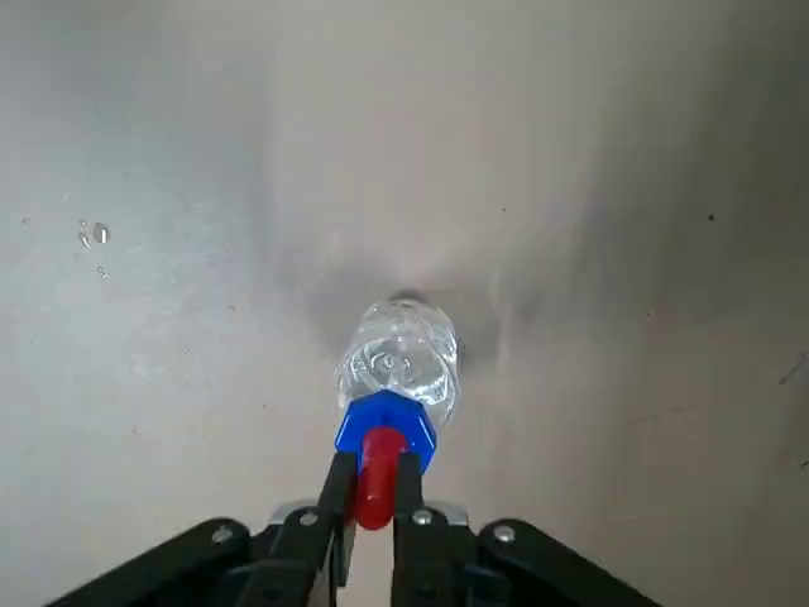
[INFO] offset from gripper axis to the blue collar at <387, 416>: 0.2 centimeters right; 1.3 centimeters up
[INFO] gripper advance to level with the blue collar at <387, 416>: 1.9 centimeters
